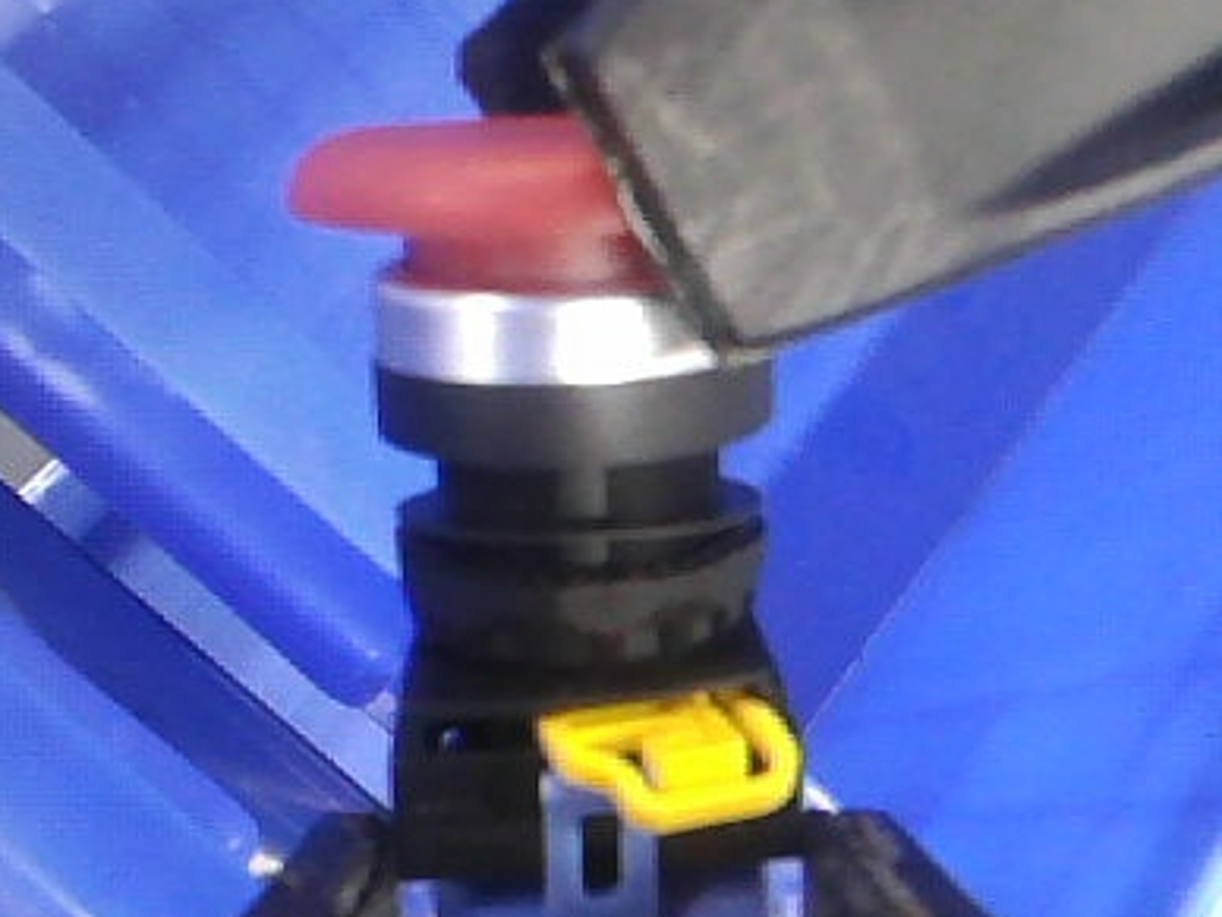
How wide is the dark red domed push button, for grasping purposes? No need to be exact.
1 cm.
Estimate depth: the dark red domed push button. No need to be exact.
10 cm.
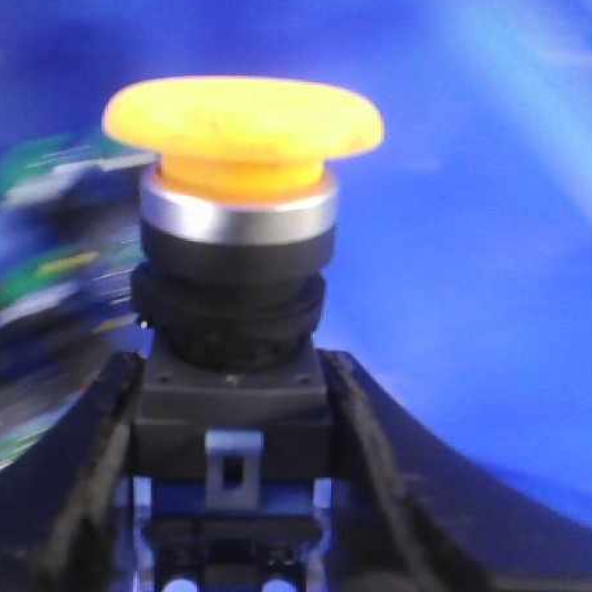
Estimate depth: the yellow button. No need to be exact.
9 cm.
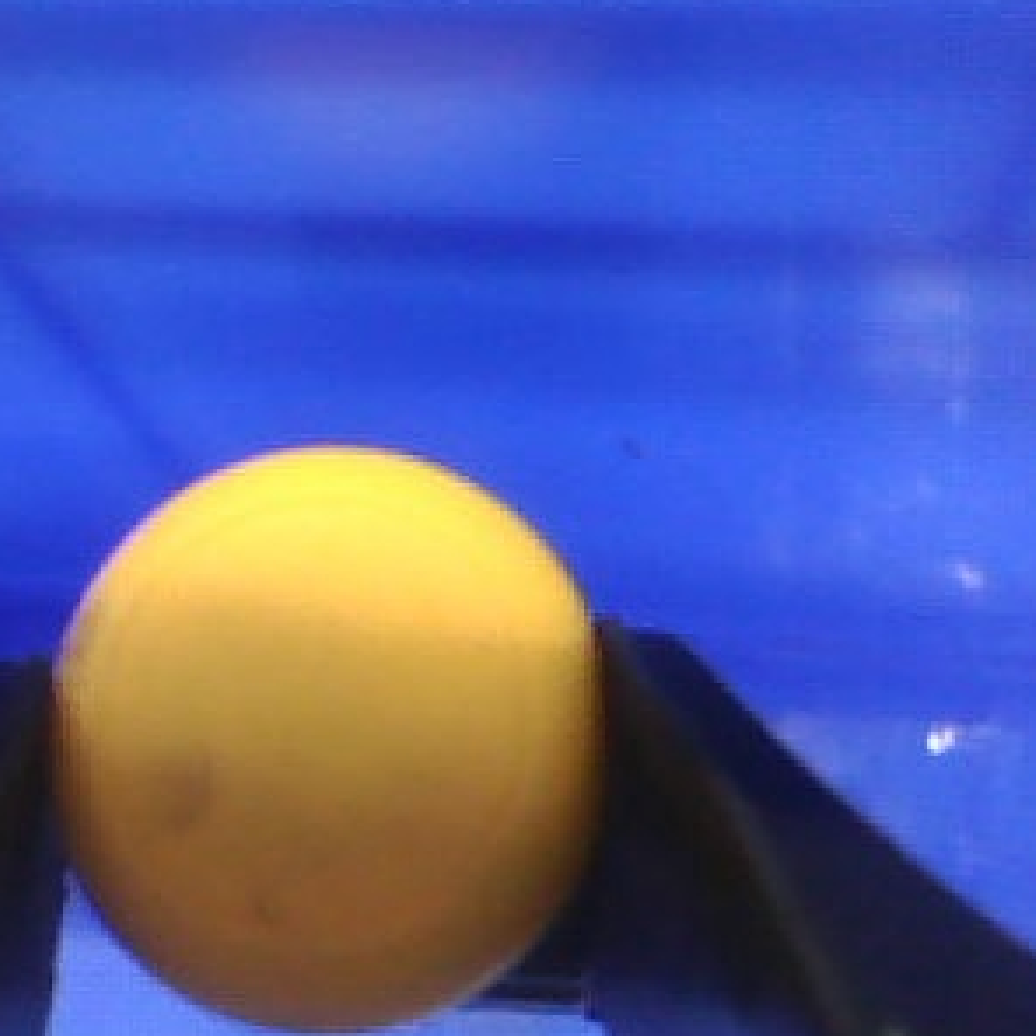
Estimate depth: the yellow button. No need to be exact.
10 cm.
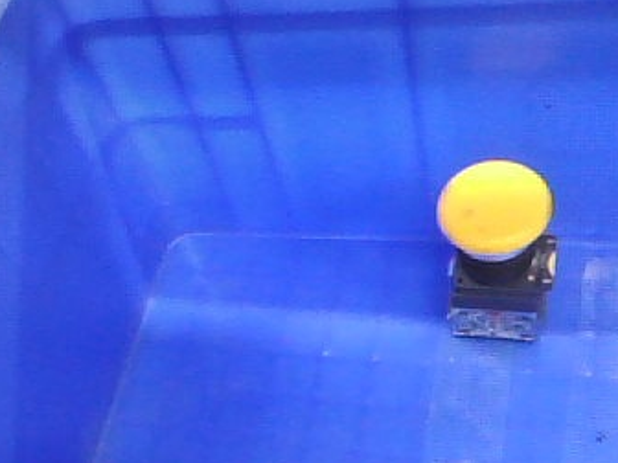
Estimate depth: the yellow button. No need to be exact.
30 cm.
